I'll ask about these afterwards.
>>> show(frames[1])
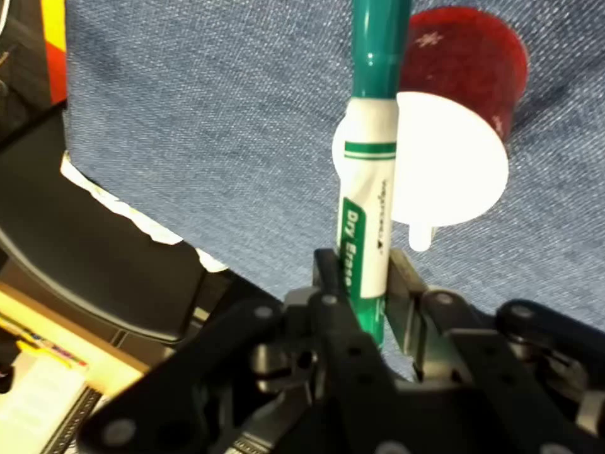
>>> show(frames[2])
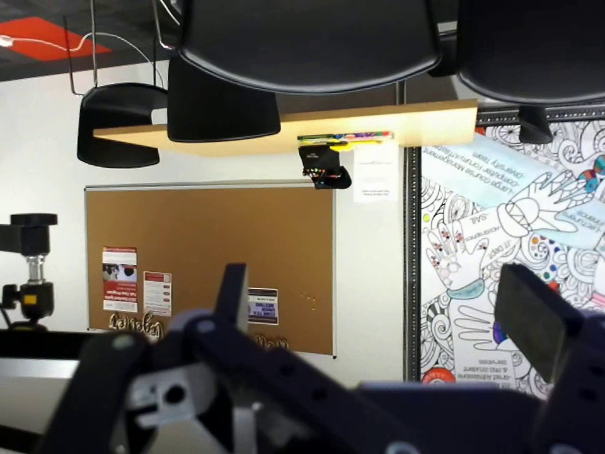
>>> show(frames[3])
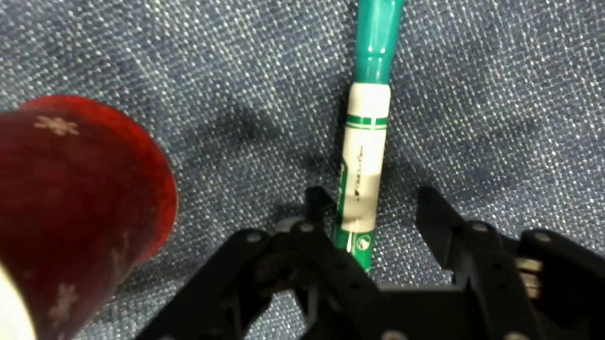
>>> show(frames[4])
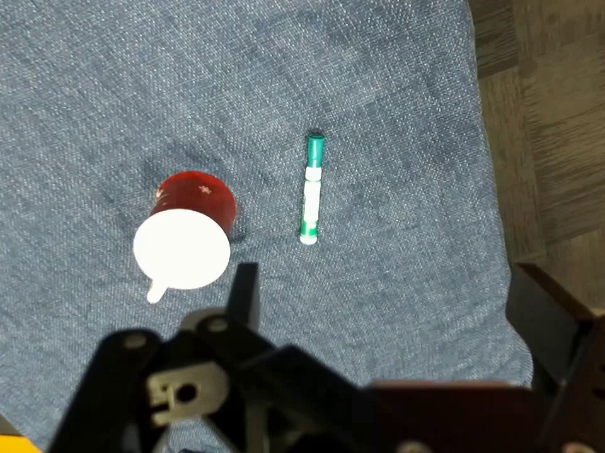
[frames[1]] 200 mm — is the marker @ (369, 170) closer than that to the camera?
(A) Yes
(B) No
(A)
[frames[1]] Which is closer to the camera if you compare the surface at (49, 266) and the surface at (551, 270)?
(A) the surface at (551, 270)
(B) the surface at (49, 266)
(A)
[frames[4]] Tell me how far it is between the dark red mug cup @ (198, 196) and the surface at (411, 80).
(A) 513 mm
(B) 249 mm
(B)
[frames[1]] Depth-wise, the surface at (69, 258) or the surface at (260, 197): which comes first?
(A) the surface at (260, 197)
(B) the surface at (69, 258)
(A)
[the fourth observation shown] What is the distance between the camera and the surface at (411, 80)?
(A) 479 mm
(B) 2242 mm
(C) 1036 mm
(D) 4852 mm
(A)
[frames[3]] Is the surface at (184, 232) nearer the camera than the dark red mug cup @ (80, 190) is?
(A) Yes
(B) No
(B)
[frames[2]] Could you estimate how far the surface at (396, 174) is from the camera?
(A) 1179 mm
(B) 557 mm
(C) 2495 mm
(C)
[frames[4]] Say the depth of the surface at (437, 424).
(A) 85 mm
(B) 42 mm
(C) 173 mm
(A)
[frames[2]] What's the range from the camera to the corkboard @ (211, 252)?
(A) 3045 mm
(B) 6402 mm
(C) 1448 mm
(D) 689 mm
(A)
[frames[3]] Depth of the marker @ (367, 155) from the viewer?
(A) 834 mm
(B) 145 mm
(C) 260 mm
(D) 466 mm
(B)
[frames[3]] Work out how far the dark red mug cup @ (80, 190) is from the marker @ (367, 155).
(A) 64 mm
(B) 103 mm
(B)
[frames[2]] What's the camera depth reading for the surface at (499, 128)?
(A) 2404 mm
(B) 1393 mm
(A)
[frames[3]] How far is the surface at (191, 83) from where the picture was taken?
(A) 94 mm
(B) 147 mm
(B)
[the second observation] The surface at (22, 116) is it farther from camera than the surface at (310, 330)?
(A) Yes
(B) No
(A)
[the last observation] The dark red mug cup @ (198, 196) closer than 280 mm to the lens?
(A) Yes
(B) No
(B)
